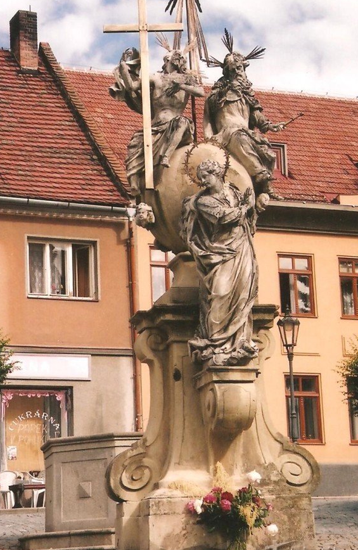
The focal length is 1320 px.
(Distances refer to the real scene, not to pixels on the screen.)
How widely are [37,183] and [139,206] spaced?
17078 mm

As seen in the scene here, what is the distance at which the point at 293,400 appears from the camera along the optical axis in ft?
80.2

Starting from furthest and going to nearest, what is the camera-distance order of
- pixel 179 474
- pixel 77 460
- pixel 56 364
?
pixel 56 364 → pixel 77 460 → pixel 179 474

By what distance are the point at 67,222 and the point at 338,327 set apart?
7.59m

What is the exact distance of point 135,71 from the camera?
12.3 metres

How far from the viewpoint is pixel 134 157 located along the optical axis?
11924mm

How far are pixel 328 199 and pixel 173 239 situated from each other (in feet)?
69.1

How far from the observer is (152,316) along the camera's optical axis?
454 inches

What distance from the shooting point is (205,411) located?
11.0 metres

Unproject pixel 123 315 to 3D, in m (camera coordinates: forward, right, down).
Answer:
(28.99, -1.21, 0.88)

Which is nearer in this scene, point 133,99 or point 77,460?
point 133,99

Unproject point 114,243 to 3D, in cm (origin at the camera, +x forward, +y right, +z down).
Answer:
(2908, -142, -69)

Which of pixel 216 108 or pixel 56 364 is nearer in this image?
pixel 216 108

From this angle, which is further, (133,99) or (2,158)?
(2,158)

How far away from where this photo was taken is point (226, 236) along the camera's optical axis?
36.6 ft

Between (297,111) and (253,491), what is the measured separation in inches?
1052

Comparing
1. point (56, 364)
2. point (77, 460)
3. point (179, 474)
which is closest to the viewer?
point (179, 474)

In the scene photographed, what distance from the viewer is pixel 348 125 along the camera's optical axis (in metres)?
36.7

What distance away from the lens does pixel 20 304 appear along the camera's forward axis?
28.0m

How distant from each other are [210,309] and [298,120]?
2548 cm

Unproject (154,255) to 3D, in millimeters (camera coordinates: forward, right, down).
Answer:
(29937, -546, -453)

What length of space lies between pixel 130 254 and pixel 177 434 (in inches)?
717

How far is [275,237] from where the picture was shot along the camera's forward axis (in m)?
31.8
